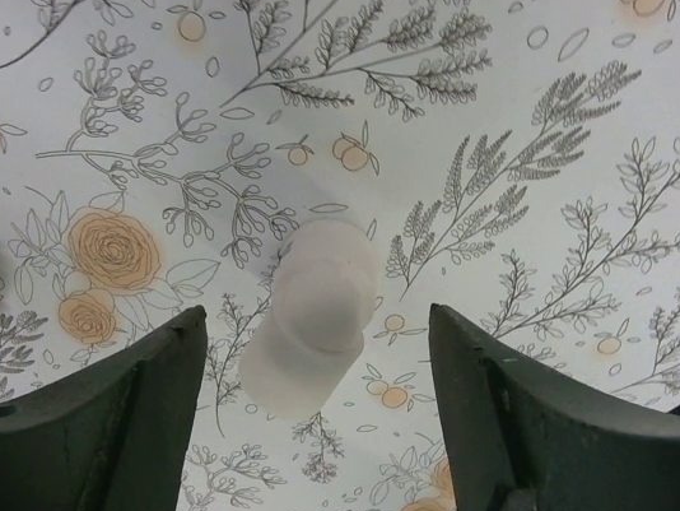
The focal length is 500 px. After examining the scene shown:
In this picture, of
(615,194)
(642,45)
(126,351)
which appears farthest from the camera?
(615,194)

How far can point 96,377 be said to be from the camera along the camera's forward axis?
0.09m

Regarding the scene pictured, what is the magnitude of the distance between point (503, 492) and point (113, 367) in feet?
0.25

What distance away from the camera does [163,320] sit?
21.8 cm

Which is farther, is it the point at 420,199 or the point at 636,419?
the point at 420,199

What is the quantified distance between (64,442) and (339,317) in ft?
0.31

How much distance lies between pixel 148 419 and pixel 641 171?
0.17 metres

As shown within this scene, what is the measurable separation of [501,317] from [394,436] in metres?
0.08

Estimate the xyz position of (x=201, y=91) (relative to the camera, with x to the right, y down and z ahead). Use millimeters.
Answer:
(-48, -57, 170)

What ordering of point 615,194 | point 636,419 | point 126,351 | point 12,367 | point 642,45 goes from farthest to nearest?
point 12,367 > point 615,194 > point 642,45 > point 126,351 > point 636,419

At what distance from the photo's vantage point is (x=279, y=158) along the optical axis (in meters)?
0.18

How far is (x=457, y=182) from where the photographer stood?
180 mm

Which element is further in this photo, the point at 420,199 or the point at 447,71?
the point at 420,199

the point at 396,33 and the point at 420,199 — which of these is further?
the point at 420,199

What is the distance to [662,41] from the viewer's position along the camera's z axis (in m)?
0.15

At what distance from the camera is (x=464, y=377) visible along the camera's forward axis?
0.360ft

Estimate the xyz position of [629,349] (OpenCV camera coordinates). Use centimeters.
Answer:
(12.0, 3.9, 21.0)

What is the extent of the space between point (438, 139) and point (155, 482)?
13.4 centimetres

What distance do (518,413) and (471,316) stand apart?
0.422ft

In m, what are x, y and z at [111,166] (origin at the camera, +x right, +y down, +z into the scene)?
(-0.087, -0.034, 0.185)

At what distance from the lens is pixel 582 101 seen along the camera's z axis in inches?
6.47

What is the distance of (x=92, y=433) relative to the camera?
73 millimetres

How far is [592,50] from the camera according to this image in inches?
6.18
